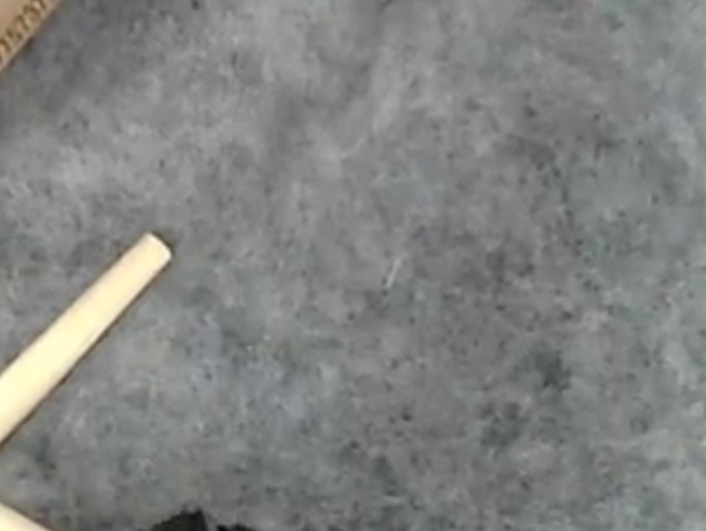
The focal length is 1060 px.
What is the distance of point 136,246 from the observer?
0.139 m

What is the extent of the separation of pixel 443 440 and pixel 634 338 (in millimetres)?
33

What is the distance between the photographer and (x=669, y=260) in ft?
0.535

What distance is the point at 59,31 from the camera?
0.472ft

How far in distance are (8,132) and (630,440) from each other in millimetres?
98

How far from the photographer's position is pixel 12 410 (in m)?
0.131

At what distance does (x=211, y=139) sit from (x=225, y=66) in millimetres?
10

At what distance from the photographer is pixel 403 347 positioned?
0.491 ft

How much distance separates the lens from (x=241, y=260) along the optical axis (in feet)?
0.478

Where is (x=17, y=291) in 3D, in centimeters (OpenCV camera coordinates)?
(-4.4, 0.3, 13.7)

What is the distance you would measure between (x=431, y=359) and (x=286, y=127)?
0.038m

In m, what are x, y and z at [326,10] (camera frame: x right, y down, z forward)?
(-0.004, -0.036, 0.155)

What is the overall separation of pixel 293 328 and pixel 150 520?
0.033m

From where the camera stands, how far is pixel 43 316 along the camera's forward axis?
0.137m

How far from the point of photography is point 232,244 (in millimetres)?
146

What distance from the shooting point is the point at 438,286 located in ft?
0.501

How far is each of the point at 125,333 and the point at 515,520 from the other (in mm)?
61

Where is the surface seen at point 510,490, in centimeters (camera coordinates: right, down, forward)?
(2.2, 3.2, 15.1)
